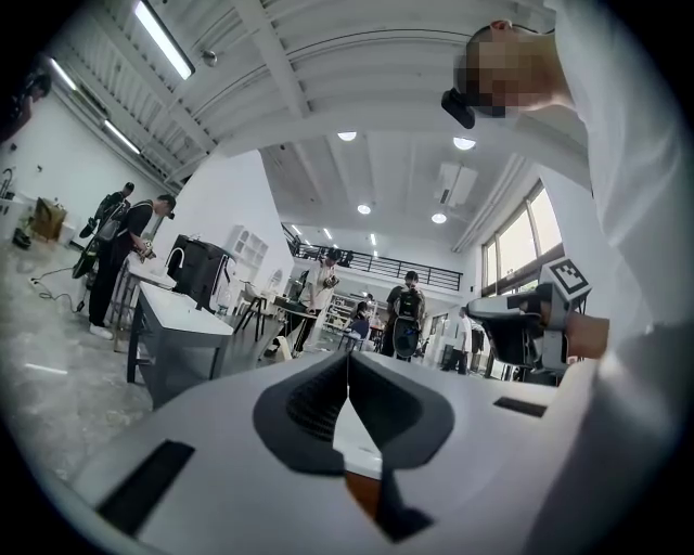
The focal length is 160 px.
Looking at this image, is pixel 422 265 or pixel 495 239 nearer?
pixel 495 239

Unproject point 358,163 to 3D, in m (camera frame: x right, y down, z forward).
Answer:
(0.399, -3.786, 4.872)

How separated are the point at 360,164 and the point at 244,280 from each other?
5.004 meters

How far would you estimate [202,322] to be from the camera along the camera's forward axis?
2.244 ft

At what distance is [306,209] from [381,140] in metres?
4.978

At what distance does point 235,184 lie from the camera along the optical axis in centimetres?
257.2

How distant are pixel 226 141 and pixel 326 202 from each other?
5.789 metres

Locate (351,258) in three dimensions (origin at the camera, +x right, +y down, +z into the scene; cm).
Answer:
(23.3, -73.6, 710.5)

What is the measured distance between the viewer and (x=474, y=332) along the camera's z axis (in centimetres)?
422.0

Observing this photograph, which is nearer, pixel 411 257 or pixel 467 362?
pixel 467 362

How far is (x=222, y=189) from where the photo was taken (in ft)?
7.654

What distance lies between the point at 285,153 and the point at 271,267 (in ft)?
13.962

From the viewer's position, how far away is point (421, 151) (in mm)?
3762

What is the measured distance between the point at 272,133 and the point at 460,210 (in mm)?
6167

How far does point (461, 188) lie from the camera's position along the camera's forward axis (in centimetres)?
397.4

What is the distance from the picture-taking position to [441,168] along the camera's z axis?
12.304ft

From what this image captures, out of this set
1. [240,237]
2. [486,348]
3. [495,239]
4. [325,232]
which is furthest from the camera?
[325,232]

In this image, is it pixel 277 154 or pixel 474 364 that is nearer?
pixel 474 364

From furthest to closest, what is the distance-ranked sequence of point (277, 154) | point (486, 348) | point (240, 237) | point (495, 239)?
point (277, 154) → point (495, 239) → point (486, 348) → point (240, 237)

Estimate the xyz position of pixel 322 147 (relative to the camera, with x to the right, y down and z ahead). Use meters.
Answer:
(-0.793, -4.239, 4.600)

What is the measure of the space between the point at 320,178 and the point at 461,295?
7.203 meters

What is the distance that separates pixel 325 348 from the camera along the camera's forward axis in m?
3.152

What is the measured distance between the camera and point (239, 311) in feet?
9.930
